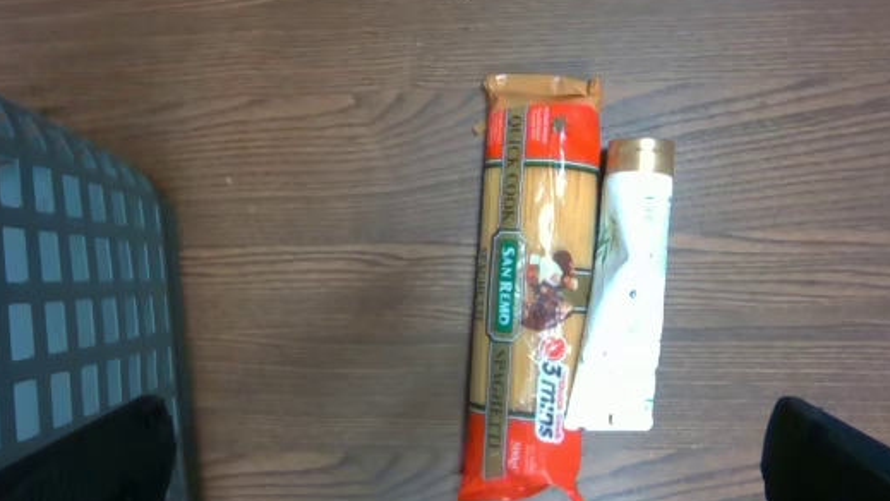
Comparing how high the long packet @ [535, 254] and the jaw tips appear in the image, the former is higher.
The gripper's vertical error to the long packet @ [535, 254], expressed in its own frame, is 12 cm down.
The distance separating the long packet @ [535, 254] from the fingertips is 31 cm.
